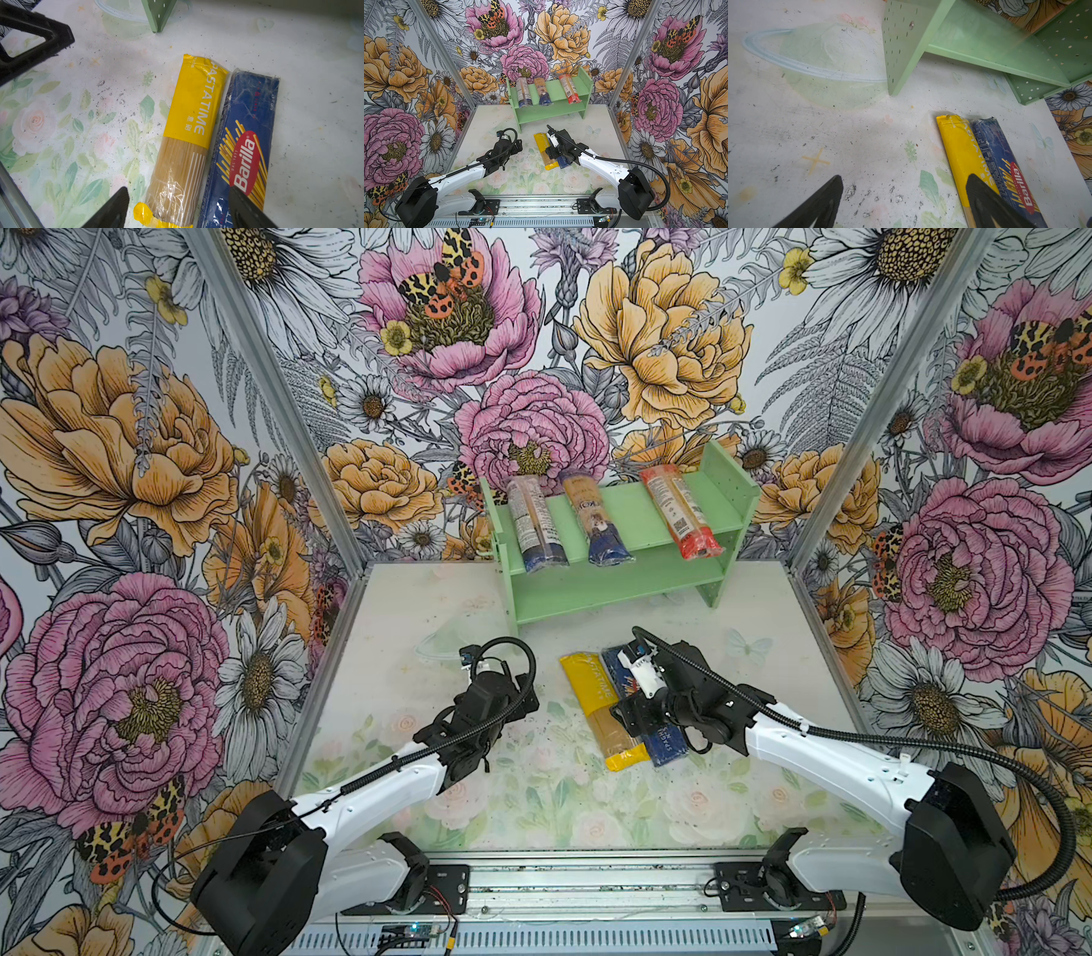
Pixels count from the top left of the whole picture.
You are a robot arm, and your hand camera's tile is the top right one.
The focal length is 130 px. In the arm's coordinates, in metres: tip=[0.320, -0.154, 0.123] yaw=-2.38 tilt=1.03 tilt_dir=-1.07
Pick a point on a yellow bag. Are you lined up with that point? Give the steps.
Yellow bag: pixel (960, 150)
Going straight down, the gripper lands at: (873, 185)
Error right in the picture ≈ 0.146 m
Error up in the picture ≈ 0.052 m
Picture right, in the arm's axes = (cos(yaw), sin(yaw)) = (cos(-2.38), sin(-2.38)) = (-0.724, -0.690)
Picture up, in the arm's axes = (-sin(yaw), cos(yaw)) = (0.690, -0.724)
Move = error right * picture right + error up * picture up = 0.146 * (-0.724, -0.690) + 0.052 * (0.690, -0.724) = (-0.070, -0.138) m
Target = tip + move = (0.320, -0.154) + (-0.070, -0.138) = (0.250, -0.292) m
Length of the move = sqrt((-0.070)^2 + (-0.138)^2) = 0.155 m
Lined up (within 0.02 m)? 0.155 >= 0.02, so no
